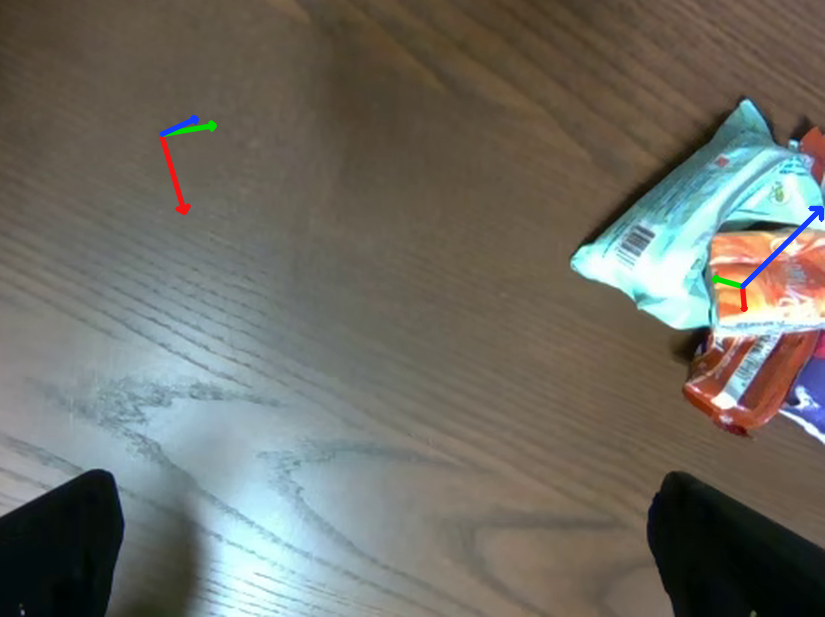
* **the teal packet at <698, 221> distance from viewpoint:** 275mm
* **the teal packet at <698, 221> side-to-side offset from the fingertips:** Right 151mm
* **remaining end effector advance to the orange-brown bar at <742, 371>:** 185mm
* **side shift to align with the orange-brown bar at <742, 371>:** Right 191mm
